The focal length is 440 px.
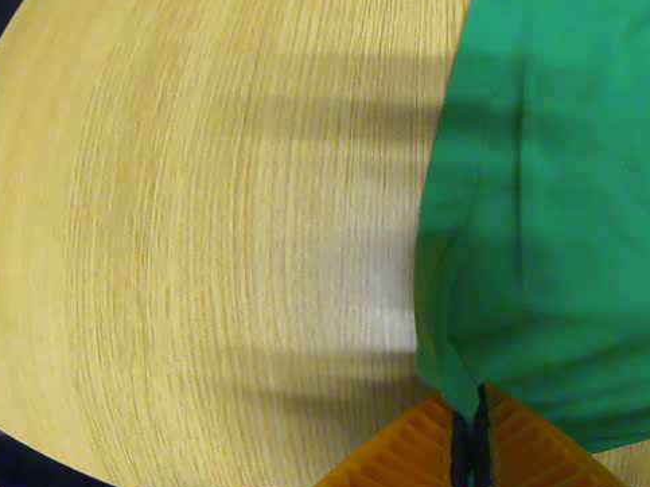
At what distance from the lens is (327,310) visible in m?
0.191

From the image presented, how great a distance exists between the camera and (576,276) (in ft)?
0.523

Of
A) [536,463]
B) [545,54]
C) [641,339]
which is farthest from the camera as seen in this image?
[545,54]

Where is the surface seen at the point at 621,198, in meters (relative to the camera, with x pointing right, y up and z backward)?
(0.131, 0.023, -0.159)

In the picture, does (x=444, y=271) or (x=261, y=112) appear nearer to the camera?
(x=444, y=271)

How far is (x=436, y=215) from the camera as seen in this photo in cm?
18.2

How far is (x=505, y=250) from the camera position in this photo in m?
0.170

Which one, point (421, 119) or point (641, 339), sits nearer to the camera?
point (641, 339)

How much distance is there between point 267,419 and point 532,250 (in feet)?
0.498

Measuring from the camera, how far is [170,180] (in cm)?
21.7

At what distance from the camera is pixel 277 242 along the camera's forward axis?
0.656 ft

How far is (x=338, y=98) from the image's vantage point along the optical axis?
0.204 meters

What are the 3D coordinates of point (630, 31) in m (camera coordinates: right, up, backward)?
(0.159, 0.138, -0.167)

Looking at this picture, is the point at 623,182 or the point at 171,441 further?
the point at 171,441

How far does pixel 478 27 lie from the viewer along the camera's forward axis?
191 mm

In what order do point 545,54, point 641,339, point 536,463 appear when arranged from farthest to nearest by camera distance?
point 545,54 → point 641,339 → point 536,463

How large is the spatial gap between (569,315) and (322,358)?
111mm

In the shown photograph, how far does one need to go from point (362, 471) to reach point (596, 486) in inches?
2.33

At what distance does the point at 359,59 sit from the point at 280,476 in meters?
0.241

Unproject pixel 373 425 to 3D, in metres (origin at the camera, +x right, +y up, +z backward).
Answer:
(0.016, -0.093, -0.180)

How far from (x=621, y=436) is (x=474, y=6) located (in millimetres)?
266

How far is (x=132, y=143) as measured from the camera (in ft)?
0.744

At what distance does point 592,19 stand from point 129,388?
1.128 feet
